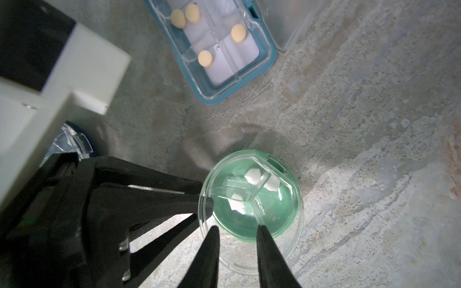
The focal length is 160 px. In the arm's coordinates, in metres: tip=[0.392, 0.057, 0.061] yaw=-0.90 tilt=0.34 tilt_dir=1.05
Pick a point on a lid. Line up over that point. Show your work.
Lid: at (252, 188)
Going straight down, the gripper lands at: (242, 196)
Gap right in the picture: about 0.009 m
Gap up in the picture: about 0.007 m
Picture right, in the arm's axes = (cos(yaw), sin(yaw)) = (cos(-0.90), sin(-0.90)) = (0.622, -0.783)
Picture up, in the arm's axes = (-sin(yaw), cos(yaw)) = (0.783, 0.622)
Move = gap right * picture right + gap up * picture up = 0.009 * (0.622, -0.783) + 0.007 * (0.783, 0.622) = (0.011, -0.003) m
Target = tip + move = (0.392, 0.057) + (0.011, -0.003) = (0.403, 0.054) m
Length of the move = sqrt(0.011^2 + (-0.003)^2) = 0.011 m
Already lined up (within 0.02 m)? 0.011 < 0.02, so yes
